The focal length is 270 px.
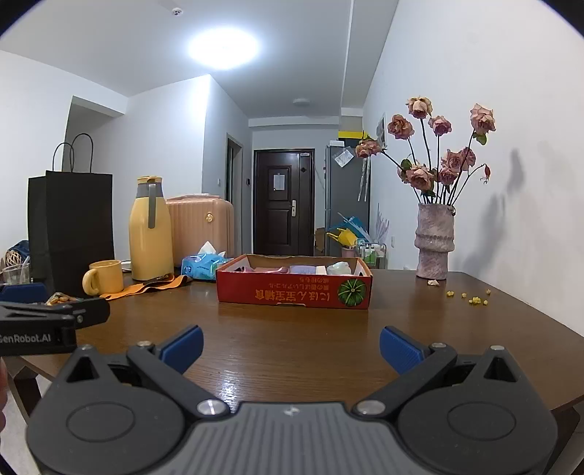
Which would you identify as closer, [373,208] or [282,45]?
[282,45]

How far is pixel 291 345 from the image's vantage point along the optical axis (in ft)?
1.30

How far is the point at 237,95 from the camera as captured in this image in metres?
3.45

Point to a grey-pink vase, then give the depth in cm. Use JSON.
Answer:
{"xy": [434, 241], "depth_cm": 75.6}

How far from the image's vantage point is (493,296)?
1.940ft

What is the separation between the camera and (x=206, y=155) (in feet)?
9.84

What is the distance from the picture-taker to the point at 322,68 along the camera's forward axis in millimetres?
2671

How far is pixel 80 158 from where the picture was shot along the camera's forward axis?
303.5 centimetres

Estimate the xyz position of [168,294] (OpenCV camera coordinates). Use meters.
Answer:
(-0.308, 0.075, 0.619)

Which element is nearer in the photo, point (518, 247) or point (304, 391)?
point (304, 391)

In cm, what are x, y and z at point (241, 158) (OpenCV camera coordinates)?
(-89.0, -179.1, 435.4)

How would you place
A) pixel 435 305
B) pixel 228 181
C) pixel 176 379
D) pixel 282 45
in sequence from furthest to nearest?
1. pixel 228 181
2. pixel 282 45
3. pixel 435 305
4. pixel 176 379

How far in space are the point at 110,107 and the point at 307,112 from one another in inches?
126.70

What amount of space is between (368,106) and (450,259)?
286.4 centimetres

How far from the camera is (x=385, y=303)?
583mm

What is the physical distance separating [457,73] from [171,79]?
3.36m

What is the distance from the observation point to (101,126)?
9.603 feet

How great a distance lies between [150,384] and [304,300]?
1.624 feet
